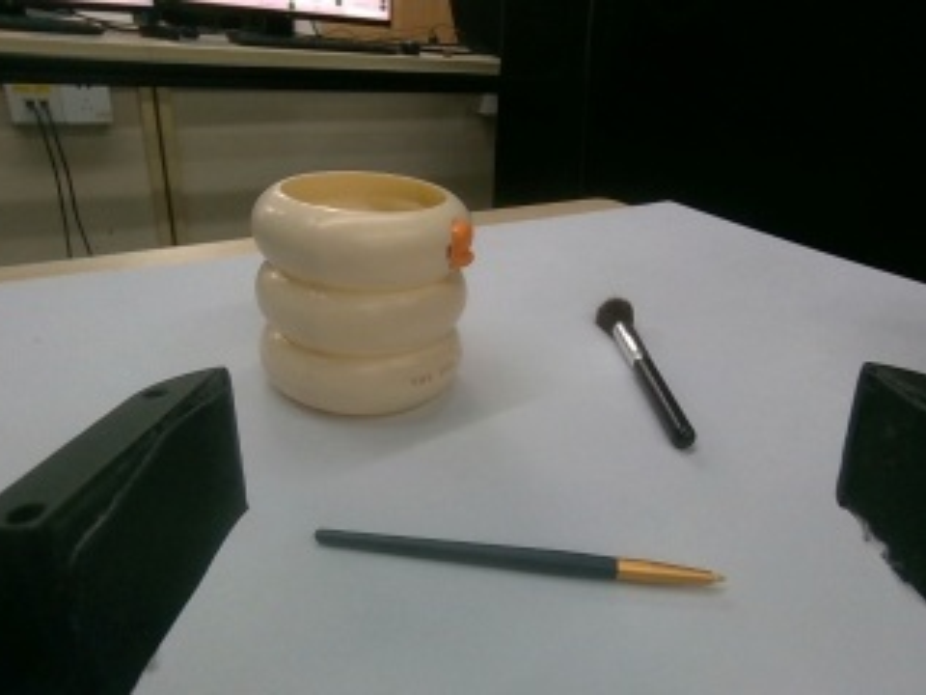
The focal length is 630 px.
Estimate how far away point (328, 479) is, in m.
0.26
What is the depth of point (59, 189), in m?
1.29
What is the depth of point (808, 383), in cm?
37.7
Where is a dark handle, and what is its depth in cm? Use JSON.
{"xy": [667, 406], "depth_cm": 32.1}
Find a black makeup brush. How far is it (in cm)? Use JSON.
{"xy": [614, 314], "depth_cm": 41.3}
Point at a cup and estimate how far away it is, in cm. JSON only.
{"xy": [360, 233], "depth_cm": 26.0}
